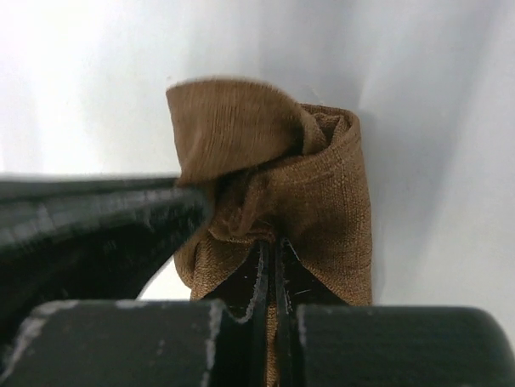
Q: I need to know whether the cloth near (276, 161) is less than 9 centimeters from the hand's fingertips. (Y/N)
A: Y.
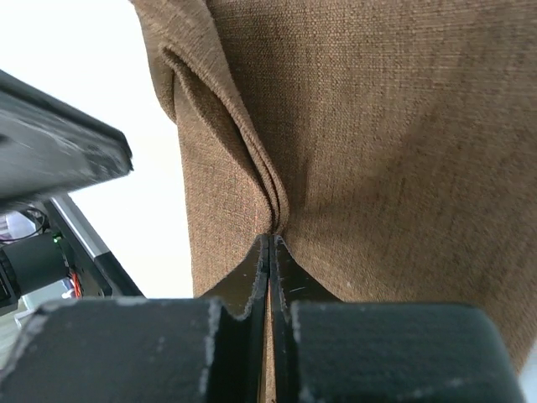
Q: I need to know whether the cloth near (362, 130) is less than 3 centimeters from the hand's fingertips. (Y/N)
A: N.
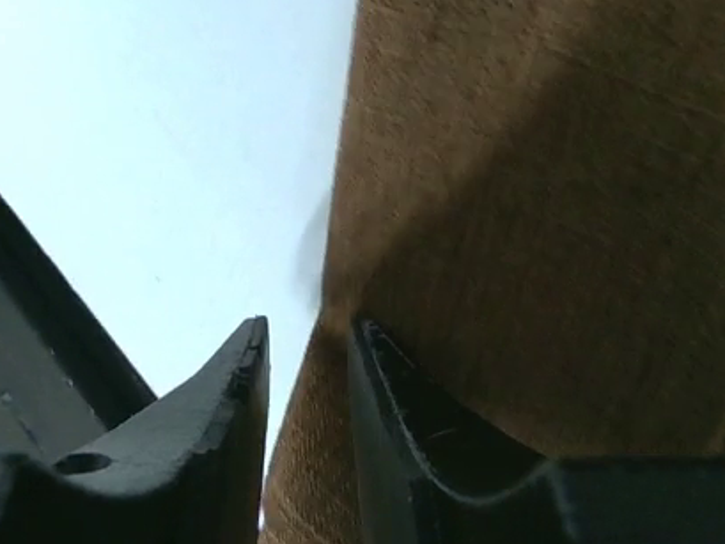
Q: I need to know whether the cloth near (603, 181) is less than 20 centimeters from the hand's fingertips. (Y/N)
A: Y.
